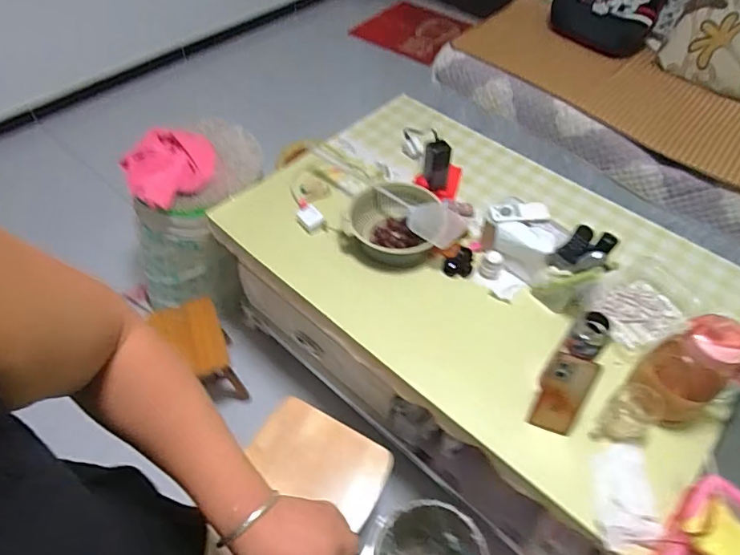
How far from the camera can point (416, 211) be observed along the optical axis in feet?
3.73

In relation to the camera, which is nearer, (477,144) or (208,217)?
(208,217)

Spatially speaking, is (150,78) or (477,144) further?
(150,78)

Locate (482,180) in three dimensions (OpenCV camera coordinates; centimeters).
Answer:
(30.3, -26.3, 132.0)

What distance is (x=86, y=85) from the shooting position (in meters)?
2.24

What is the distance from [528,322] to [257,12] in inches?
86.96

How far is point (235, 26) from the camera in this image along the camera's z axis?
2.46 m

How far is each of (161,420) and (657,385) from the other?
811 mm

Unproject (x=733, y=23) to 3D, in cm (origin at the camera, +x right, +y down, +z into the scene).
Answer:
(134.7, -93.9, 180.8)

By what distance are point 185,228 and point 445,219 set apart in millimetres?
643

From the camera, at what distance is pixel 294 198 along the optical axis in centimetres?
121.3

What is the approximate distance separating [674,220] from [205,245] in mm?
1500

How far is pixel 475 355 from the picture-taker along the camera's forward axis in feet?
3.32

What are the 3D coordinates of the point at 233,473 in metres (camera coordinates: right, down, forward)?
(-0.117, 0.169, 0.421)

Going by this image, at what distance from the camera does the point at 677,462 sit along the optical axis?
0.83 m

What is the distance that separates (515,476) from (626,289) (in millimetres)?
507

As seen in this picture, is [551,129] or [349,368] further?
[551,129]

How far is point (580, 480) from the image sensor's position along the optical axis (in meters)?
0.84

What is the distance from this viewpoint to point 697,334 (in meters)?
0.78

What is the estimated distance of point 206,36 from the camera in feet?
8.01

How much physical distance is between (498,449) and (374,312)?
0.36 metres

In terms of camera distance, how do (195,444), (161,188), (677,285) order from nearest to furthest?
1. (195,444)
2. (677,285)
3. (161,188)

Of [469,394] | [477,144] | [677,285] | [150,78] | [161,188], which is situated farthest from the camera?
[150,78]
